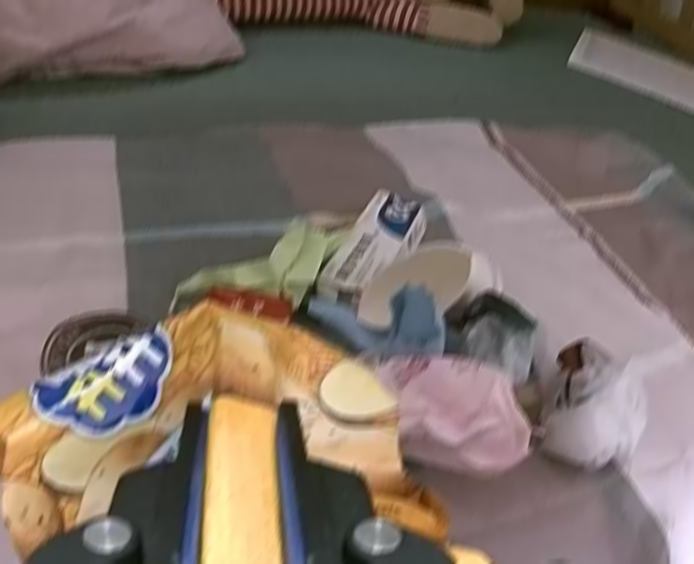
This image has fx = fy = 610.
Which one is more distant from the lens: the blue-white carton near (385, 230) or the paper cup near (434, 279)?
the blue-white carton
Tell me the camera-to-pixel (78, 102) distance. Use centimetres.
around 65.5 cm
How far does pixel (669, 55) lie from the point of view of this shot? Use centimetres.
around 135.8 cm
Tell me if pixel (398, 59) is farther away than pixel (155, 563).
yes
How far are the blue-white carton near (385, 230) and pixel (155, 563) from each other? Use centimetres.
around 41.8 cm
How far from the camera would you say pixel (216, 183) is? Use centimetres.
around 54.0 cm
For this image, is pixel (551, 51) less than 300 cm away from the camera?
yes
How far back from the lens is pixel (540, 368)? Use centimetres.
around 39.1 cm
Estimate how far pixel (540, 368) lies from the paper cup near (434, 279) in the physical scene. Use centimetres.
around 10.6 cm
